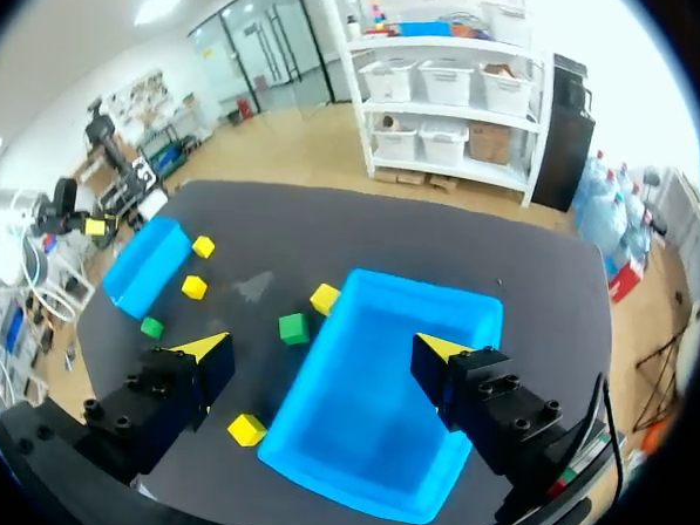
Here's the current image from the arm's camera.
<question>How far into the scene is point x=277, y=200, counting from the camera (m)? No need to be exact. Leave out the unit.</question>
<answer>0.51</answer>
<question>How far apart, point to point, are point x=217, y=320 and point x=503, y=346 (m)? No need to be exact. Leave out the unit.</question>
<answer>0.41</answer>
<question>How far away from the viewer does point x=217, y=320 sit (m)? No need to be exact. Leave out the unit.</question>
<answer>0.35</answer>
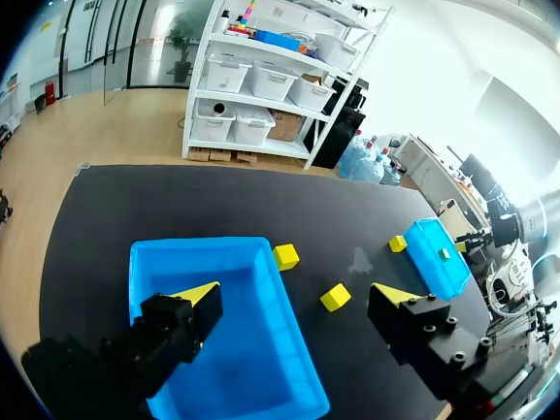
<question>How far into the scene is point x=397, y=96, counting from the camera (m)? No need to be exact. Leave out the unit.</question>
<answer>2.14</answer>
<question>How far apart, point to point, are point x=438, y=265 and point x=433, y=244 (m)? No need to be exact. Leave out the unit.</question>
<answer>0.17</answer>
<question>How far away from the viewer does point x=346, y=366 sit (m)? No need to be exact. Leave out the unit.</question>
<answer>0.23</answer>
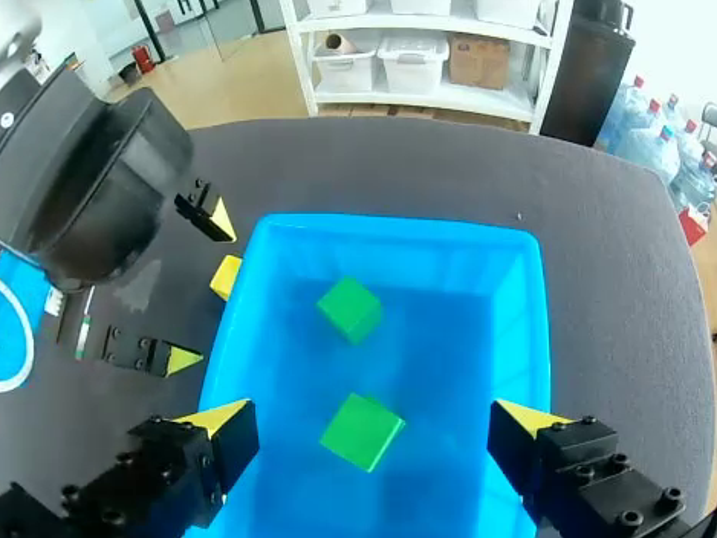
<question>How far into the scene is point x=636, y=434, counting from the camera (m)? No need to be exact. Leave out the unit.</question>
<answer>0.15</answer>
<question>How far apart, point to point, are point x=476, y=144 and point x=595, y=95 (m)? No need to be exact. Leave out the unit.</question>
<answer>1.30</answer>
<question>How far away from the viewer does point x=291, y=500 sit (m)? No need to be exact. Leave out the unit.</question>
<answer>0.17</answer>
